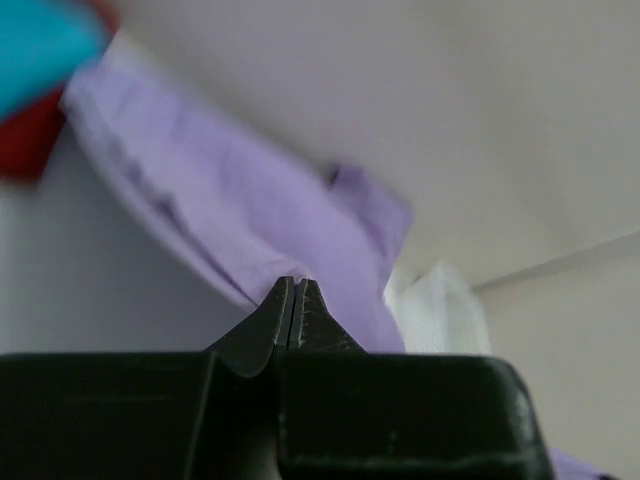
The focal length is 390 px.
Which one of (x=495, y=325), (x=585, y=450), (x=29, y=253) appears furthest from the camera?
(x=495, y=325)

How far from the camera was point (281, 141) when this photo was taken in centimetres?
63.5

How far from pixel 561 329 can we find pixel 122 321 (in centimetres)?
90.6

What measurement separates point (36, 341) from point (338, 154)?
1.618 ft

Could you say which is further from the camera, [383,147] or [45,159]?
[383,147]

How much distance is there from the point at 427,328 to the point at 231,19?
0.656 m

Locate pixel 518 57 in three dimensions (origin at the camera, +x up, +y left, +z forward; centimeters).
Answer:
(24.7, -27.3, 51.5)

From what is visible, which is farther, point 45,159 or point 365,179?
point 365,179

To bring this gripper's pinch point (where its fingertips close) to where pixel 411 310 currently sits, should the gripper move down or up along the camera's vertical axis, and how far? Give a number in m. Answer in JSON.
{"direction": "down", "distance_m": 0.128}

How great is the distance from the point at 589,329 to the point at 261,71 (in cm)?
84.7

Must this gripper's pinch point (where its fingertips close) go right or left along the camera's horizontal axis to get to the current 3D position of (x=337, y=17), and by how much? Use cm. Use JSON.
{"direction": "right", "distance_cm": 3.6}

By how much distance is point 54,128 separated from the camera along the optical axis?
1.198ft

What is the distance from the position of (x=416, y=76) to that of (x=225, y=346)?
54.6 cm

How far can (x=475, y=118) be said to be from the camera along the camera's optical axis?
0.596 meters

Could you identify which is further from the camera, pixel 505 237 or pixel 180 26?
pixel 505 237

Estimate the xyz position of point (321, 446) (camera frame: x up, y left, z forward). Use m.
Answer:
(-0.015, -0.001, 0.029)

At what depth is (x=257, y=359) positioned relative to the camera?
0.075m

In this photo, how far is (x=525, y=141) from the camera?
63.2 centimetres

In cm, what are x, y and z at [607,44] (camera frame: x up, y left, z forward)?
(25.6, -38.0, 50.0)

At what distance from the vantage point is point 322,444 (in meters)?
0.029

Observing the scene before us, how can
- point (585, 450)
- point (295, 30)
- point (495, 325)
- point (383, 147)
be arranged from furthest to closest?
1. point (495, 325)
2. point (585, 450)
3. point (383, 147)
4. point (295, 30)

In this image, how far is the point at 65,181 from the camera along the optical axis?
0.365 m

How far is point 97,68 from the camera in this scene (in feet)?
1.384

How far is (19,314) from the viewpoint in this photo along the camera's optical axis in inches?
12.05

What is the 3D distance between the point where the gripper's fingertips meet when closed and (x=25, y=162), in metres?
0.317

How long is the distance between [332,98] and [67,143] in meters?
0.348

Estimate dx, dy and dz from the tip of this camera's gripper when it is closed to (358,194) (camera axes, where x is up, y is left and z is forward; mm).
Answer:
(106, -88, 561)
